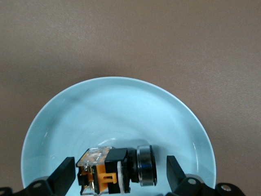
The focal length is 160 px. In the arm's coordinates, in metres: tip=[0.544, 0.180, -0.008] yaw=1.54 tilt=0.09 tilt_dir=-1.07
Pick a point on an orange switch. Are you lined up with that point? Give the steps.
Orange switch: at (116, 170)
Spot straight below the gripper: (121, 159)
Error right in the image: about 0.001 m
Error up in the image: about 0.010 m (as if seen from straight overhead; perspective puts the point's pixel below the landing spot)
Image right, in the arm's axes = (cos(yaw), sin(yaw)) = (cos(1.54), sin(1.54)) = (0.031, 1.000)
Image up, in the arm's axes = (-sin(yaw), cos(yaw)) = (-1.000, 0.031)
Move = error right * image right + error up * image up = 0.001 * (0.031, 1.000) + 0.010 * (-1.000, 0.031) = (-0.010, 0.001) m
Target = tip + move = (0.544, 0.180) + (-0.010, 0.001) = (0.534, 0.181) m
Distance to move = sqrt((-0.010)^2 + 0.001^2) = 0.010 m
Lined up (within 0.02 m)? 0.010 < 0.02, so yes
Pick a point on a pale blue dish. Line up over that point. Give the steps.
Pale blue dish: at (61, 122)
Spot straight below the gripper: (121, 159)
Error right in the image: about -0.062 m
Error up in the image: about 0.040 m
Image right, in the arm's axes = (cos(yaw), sin(yaw)) = (cos(1.54), sin(1.54)) = (0.031, 1.000)
Image up, in the arm's axes = (-sin(yaw), cos(yaw)) = (-1.000, 0.031)
Move = error right * image right + error up * image up = -0.062 * (0.031, 1.000) + 0.040 * (-1.000, 0.031) = (-0.042, -0.061) m
Target = tip + move = (0.544, 0.180) + (-0.042, -0.061) = (0.502, 0.119) m
Distance to move = sqrt((-0.042)^2 + (-0.061)^2) = 0.074 m
Lined up before moving (within 0.02 m)? 0.074 >= 0.02, so no
